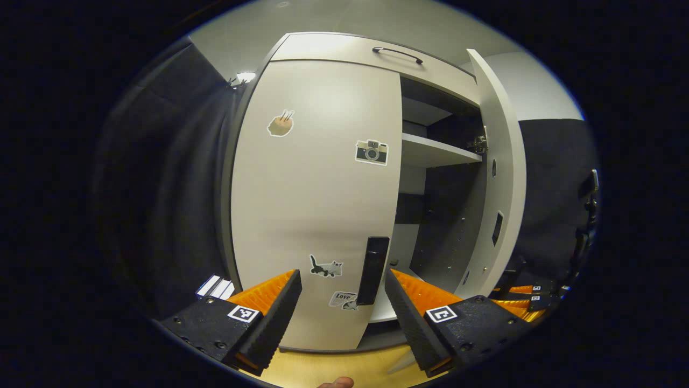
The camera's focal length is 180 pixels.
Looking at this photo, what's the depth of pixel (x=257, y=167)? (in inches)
Roughly 8.3 in

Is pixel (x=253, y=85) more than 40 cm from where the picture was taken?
No

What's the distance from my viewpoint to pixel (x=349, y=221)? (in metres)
Roughly 0.230 m

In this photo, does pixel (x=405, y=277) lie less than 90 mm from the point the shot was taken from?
No

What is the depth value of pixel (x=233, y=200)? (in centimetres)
Roughly 21.0 cm

